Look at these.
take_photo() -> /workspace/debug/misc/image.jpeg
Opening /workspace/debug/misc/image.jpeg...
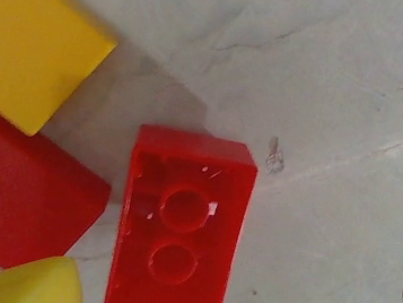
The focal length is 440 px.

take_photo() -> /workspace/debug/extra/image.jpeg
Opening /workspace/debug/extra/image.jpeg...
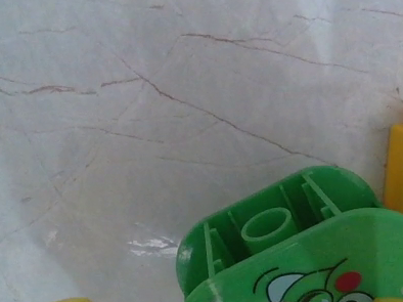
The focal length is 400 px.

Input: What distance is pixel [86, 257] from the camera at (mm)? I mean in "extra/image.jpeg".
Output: 115 mm
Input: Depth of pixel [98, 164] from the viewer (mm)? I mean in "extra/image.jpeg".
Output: 108 mm
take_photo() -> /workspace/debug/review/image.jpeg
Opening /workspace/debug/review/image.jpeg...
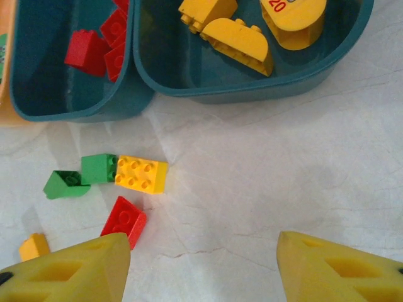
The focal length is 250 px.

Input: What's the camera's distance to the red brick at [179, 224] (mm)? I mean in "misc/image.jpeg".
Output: 118 mm
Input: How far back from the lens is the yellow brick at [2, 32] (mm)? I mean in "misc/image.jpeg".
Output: 105 mm
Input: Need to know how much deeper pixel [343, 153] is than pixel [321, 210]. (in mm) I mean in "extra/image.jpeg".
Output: 22 mm
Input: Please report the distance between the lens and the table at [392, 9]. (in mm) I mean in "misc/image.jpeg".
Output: 123 mm
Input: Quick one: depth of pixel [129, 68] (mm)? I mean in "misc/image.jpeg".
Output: 125 mm
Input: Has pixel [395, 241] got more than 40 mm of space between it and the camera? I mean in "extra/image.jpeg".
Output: yep
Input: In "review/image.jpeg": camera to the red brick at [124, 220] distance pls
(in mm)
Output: 241 mm
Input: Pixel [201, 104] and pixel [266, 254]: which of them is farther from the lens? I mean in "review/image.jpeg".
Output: pixel [201, 104]
